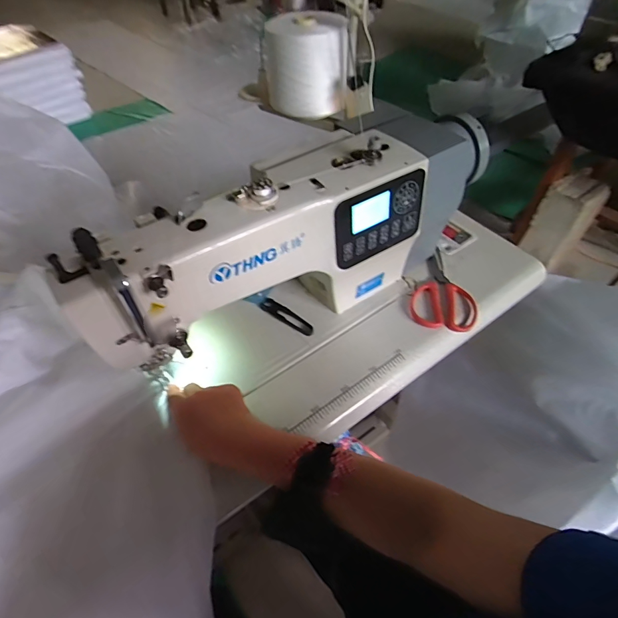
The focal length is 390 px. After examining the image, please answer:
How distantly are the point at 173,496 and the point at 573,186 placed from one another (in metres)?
1.438

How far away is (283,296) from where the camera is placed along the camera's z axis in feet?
2.146

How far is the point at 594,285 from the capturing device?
0.808m

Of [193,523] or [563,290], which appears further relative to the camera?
[563,290]

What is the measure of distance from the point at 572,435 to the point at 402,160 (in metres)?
0.588

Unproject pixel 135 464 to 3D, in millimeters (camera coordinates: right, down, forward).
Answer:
(-210, 189, 477)

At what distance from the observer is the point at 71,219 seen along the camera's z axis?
109.5 centimetres

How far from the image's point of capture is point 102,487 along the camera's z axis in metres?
0.458

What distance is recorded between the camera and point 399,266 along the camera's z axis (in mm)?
652

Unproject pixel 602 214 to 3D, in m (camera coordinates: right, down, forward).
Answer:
(1.090, -0.352, 1.457)

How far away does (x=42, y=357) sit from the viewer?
1.643 ft

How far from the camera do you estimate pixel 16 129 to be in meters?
1.278

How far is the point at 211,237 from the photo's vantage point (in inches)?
16.49

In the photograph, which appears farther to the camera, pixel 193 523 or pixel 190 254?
pixel 193 523

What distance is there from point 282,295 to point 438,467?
23.58 inches

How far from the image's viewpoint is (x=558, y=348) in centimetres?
81.9

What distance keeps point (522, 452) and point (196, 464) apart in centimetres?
65.1

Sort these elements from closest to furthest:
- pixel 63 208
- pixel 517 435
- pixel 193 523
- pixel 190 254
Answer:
pixel 190 254 < pixel 193 523 < pixel 517 435 < pixel 63 208

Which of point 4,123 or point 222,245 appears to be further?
point 4,123

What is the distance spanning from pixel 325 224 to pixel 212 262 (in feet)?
0.471

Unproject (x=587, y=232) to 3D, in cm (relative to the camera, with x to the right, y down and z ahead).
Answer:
(112.7, -30.8, 158.6)

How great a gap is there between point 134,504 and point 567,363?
81.5cm

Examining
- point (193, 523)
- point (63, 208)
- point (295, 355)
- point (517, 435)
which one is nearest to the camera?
point (193, 523)
